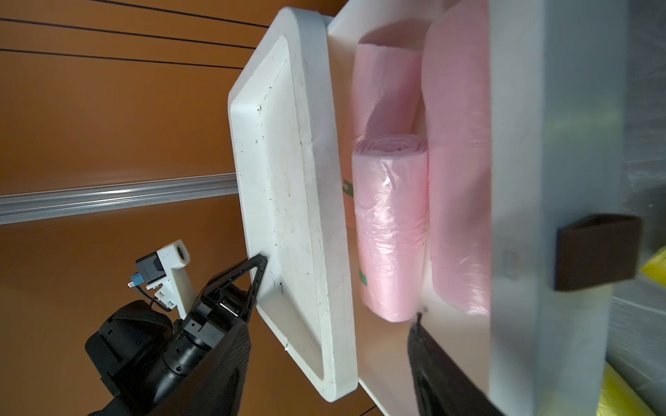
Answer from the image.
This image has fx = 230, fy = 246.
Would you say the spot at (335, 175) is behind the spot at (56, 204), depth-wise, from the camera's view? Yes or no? no
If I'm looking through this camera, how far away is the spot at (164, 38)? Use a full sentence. From the lens, the spot at (164, 38) is about 34.5 centimetres away.
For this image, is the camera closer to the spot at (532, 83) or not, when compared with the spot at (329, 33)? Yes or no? yes
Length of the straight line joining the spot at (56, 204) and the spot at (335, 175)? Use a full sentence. The spot at (335, 175) lies at a distance from the spot at (56, 204) of about 73.5 centimetres.
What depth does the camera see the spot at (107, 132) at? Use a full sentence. The spot at (107, 132) has a depth from the camera of 45.0 centimetres.
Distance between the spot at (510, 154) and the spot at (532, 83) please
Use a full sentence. The spot at (532, 83) lies at a distance from the spot at (510, 154) of about 2.0 centimetres.
